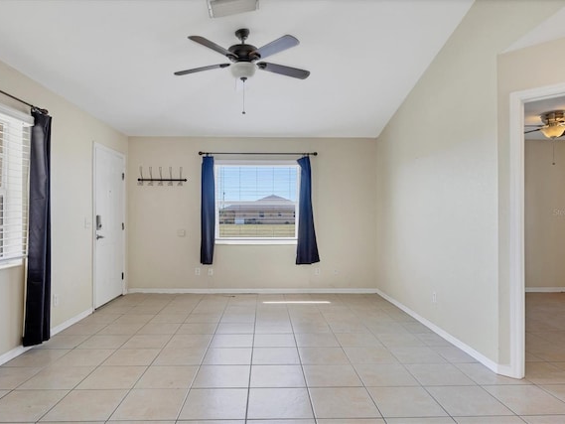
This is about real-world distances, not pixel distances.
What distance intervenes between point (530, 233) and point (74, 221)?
260 inches

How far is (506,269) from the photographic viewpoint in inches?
100

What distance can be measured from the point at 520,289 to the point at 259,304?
2.98 metres

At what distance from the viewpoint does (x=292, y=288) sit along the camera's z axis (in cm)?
514

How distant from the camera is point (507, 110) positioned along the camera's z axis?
256 cm

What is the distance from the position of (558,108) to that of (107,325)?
524 centimetres

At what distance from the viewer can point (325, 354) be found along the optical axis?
113 inches

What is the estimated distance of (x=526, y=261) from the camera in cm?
543

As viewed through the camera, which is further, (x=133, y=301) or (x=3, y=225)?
(x=133, y=301)

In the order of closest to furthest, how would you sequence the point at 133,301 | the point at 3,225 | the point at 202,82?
the point at 3,225 → the point at 202,82 → the point at 133,301

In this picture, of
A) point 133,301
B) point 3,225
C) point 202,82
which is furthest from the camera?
point 133,301

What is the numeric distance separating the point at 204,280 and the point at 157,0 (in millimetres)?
3758

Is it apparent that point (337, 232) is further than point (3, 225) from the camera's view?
Yes

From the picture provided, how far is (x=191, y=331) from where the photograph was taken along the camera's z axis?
3.44 metres

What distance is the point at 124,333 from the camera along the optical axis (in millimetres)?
3360

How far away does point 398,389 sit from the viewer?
7.66 ft

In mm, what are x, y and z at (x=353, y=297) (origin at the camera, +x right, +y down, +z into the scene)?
(1052, 1284, 4944)

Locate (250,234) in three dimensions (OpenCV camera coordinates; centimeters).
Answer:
(-52, 37, 527)

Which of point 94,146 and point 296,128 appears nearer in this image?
point 94,146

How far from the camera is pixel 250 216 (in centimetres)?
528

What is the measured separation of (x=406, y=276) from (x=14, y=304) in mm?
4143

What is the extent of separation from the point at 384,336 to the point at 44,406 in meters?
2.90

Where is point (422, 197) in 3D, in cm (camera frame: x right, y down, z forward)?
(160, -17, 379)
